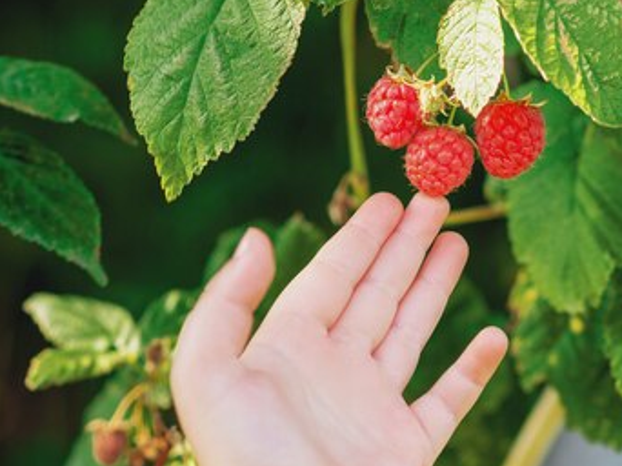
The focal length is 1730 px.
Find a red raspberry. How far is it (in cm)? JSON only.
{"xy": [510, 137], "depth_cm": 41.5}
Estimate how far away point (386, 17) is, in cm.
41.6
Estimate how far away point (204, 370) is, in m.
0.429
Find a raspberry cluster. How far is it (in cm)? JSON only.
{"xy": [451, 142], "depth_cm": 41.7}
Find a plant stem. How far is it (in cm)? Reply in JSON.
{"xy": [353, 97], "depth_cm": 49.4}
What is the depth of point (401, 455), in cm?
44.4
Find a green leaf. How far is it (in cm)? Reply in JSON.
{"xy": [206, 53], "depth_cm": 40.7}
